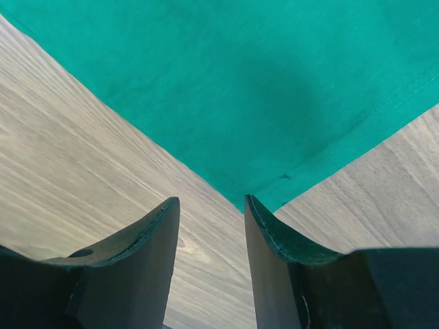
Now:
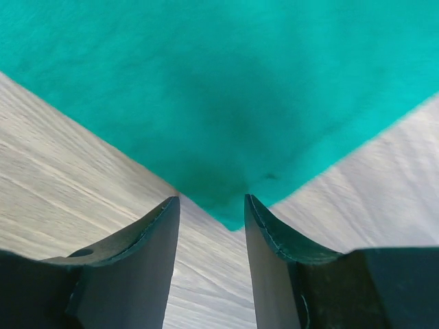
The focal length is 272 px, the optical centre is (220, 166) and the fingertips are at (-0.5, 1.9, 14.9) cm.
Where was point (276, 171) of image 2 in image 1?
[291, 173]
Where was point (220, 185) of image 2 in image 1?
[244, 182]
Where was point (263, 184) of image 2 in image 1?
[279, 183]
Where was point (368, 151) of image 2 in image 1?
[374, 158]
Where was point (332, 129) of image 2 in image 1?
[340, 136]
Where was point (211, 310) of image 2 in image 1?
[239, 302]
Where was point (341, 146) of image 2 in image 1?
[348, 152]
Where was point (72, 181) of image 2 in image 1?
[134, 176]
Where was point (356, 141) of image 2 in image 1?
[362, 149]
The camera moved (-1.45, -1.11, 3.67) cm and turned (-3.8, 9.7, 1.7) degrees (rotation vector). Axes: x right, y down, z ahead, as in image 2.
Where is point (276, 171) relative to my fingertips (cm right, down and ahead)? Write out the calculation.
In image 1: (291, 173)
Lens distortion: small
With the camera's turn undone = (291, 173) rotated by (3.8, -9.7, -1.7) degrees = (243, 154)
Disparity in x = 243 - 276 = -33 px
Pixels from centre = 243 - 220 = 23 px
Depth = (focal length · move right - pixels from centre · move ahead) / disparity = (272 · (-1.45) - 23 · 3.67) / (-33) = (-394.4 - 84.41) / (-33) = -478.81 / (-33) = 14.5 cm
Right of the camera = (x - centre x) · depth / focal length = (276 - 220) · 14.5 / 272 = 3.0 cm
Down from the camera = (y - centre y) · depth / focal length = (171 - 166) · 14.5 / 272 = 0.3 cm
From the fingertips = (right, down, depth) - fingertips = (3.0, 0.3, 14.5) - (-0.5, 1.9, 14.9) = (3.5, -1.6, -0.4) cm
If I closed now, would that point be between the fingertips? maybe
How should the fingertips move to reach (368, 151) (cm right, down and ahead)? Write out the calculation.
In image 1: (374, 158)
Lens distortion: small
With the camera's turn undone = (374, 158) rotated by (3.8, -9.7, -1.7) degrees = (318, 138)
Disparity in x = 318 - 368 = -50 px
Pixels from centre = 318 - 220 = 98 px
Depth = (focal length · move right - pixels from centre · move ahead) / disparity = (272 · (-1.45) - 98 · 3.67) / (-50) = (-394.4 - 359.66) / (-50) = -754.06 / (-50) = 15.1 cm
Right of the camera = (x - centre x) · depth / focal length = (368 - 220) · 15.1 / 272 = 8.2 cm
Down from the camera = (y - centre y) · depth / focal length = (151 - 166) · 15.1 / 272 = -0.8 cm
From the fingertips = (right, down, depth) - fingertips = (8.2, -0.8, 15.1) - (-0.5, 1.9, 14.9) = (8.7, -2.7, 0.2) cm
If I closed now, would that point be between the fingertips? no
